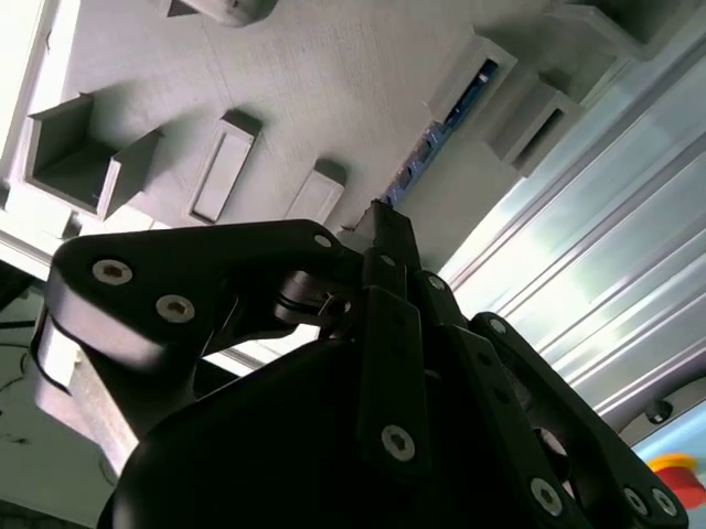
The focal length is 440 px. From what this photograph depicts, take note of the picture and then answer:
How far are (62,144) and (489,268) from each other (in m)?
0.221

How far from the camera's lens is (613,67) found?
18.8cm

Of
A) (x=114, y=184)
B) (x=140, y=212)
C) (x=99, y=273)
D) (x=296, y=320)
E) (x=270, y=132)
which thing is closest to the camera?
(x=99, y=273)

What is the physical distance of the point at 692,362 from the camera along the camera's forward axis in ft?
0.888

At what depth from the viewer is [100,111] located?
7.99 inches

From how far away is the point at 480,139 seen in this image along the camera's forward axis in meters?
0.204

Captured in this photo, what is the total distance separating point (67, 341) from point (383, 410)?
5.4 cm

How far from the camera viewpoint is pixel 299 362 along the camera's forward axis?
8.2 centimetres

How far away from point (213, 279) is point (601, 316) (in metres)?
0.250

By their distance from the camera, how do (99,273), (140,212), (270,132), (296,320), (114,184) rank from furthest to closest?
1. (140,212)
2. (270,132)
3. (114,184)
4. (296,320)
5. (99,273)

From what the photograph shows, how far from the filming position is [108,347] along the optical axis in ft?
0.234

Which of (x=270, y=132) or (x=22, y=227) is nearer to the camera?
(x=270, y=132)

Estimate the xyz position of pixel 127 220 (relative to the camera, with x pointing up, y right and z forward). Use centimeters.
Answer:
(2.2, -12.5, 24.1)

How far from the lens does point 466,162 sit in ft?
0.690

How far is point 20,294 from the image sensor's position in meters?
1.054

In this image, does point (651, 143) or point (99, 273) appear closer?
point (99, 273)

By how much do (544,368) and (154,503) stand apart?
0.318 ft

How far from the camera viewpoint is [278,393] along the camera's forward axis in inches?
2.89

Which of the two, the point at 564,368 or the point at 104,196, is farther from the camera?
the point at 564,368

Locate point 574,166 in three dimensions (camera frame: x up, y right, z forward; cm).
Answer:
(4.6, 11.0, 21.5)

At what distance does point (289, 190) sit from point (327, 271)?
115mm

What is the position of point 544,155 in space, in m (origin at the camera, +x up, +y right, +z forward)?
(0.044, 0.081, 0.184)

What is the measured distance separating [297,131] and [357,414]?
0.162 meters
